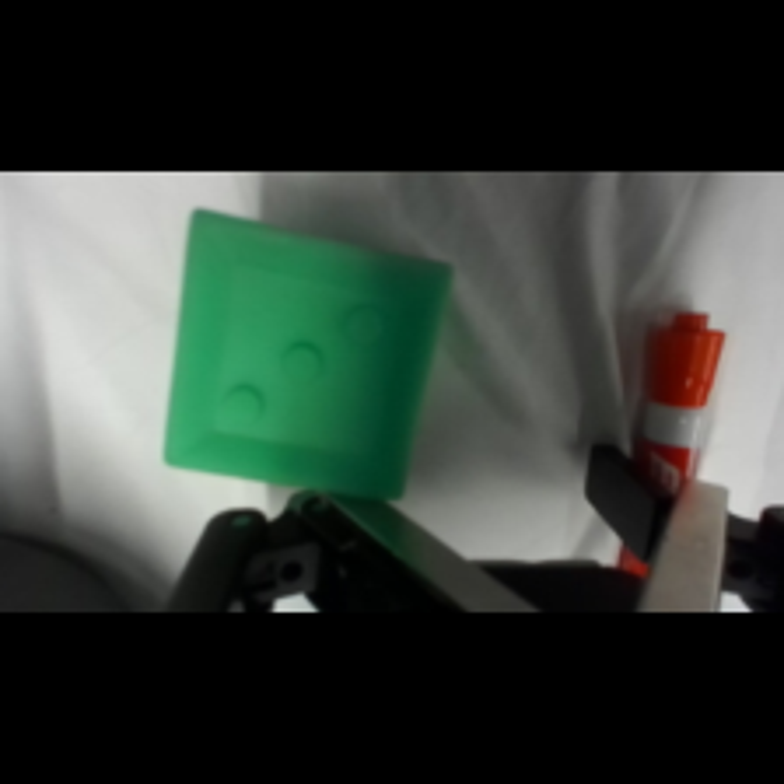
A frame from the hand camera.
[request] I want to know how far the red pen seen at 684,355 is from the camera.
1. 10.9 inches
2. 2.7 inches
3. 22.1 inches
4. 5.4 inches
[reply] 4.
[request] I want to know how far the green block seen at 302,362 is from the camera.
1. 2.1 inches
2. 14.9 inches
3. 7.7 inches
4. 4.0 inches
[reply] 4.
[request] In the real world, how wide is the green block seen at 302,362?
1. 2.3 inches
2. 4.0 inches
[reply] 1.
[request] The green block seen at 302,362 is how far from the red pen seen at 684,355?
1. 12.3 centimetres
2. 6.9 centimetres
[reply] 1.
